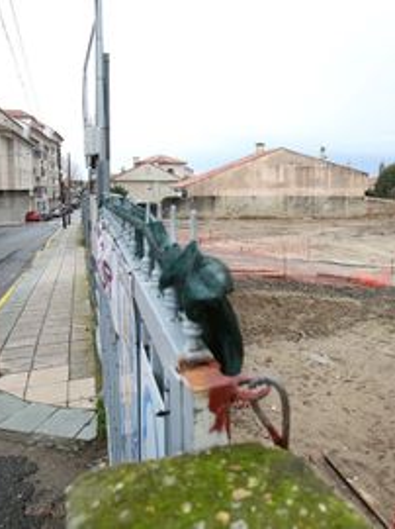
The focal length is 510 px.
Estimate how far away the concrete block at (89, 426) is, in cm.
483.2
